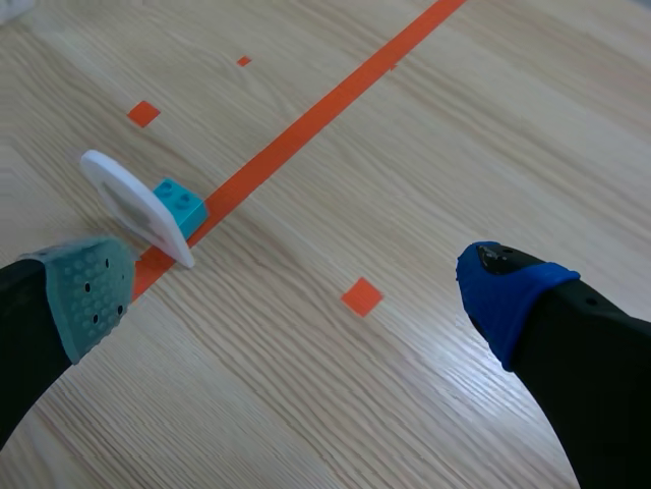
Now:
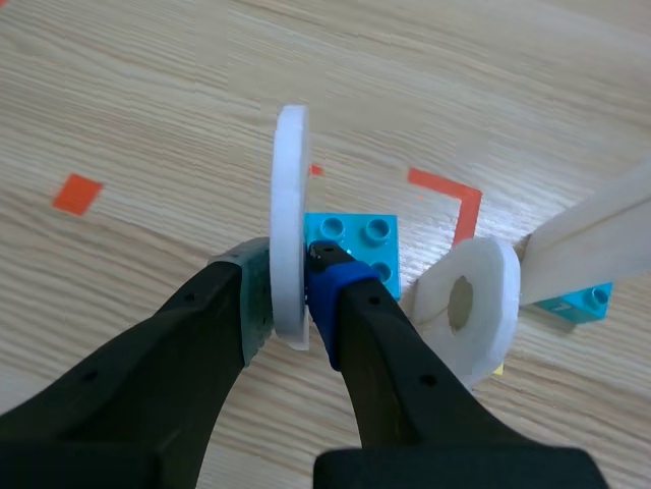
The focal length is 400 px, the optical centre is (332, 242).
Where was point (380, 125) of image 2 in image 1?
hidden
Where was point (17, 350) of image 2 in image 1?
[293, 410]
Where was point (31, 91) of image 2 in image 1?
[346, 194]
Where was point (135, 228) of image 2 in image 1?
[400, 342]
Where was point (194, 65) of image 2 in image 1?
[475, 213]
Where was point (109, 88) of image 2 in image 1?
[404, 211]
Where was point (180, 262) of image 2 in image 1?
[429, 386]
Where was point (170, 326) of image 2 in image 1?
on the gripper
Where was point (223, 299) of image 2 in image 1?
on the gripper
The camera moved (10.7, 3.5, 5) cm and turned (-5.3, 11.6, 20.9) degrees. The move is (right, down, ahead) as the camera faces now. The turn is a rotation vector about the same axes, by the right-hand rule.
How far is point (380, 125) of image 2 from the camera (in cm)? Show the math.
Same point in image 1: hidden, so can't triangulate
Depth by eye ~ 23.3 cm
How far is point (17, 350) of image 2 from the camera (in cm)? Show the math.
Same point in image 1: (293, 410)
Lens distortion: small
With the camera's turn undone = (293, 410) rotated by (5.3, -11.6, -20.9) degrees = (270, 389)
Parallax in x = 270 - 17 = 253 px
Pixels from centre = 270 - 332 = -62 px
Depth = (focal length * move right - pixels from centre * move ahead) / parallax = (400 * 10.7 - (-62) * 5) / 253 = (4280 - (-310)) / 253 = 4590 / 253 = 18.1 cm
